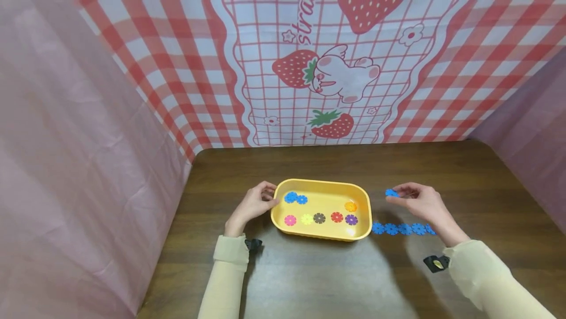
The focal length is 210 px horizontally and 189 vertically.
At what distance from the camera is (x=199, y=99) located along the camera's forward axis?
59.6 cm

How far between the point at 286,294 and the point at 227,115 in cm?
53.3

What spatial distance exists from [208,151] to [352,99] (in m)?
0.52

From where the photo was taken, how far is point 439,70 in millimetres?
520

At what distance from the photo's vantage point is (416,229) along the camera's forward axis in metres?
0.55

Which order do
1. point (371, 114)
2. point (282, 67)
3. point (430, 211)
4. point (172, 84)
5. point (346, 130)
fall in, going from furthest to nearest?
point (346, 130) > point (371, 114) > point (172, 84) > point (282, 67) > point (430, 211)

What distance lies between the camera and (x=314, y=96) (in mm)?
564

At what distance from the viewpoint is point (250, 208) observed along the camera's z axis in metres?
0.49

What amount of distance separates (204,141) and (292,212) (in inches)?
16.12

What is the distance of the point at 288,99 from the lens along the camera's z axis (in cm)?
57.7

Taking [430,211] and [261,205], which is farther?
[261,205]

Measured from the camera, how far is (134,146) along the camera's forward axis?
453 millimetres

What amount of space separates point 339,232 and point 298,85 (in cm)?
42.7

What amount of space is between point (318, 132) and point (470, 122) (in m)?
0.47

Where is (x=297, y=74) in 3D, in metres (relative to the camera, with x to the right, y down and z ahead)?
(0.046, -0.222, 0.509)

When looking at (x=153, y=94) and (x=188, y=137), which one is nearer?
(x=153, y=94)

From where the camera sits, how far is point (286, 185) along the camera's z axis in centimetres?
61.4

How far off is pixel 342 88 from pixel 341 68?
0.06m

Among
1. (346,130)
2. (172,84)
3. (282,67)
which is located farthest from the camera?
(346,130)

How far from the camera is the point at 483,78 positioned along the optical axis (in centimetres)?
53.9

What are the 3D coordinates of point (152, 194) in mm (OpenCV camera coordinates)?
(-299, 95, 512)

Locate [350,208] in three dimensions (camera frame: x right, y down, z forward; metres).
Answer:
(0.201, 0.153, 0.596)

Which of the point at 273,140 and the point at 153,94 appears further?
the point at 273,140
